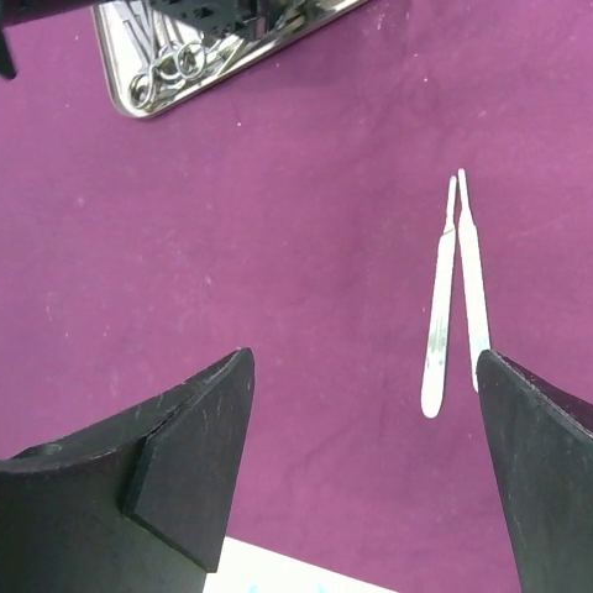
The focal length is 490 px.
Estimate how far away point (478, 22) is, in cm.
27.1
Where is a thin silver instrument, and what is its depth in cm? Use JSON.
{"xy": [431, 392], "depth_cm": 27.6}
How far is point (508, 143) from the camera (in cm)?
26.4
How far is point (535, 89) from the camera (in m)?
0.26
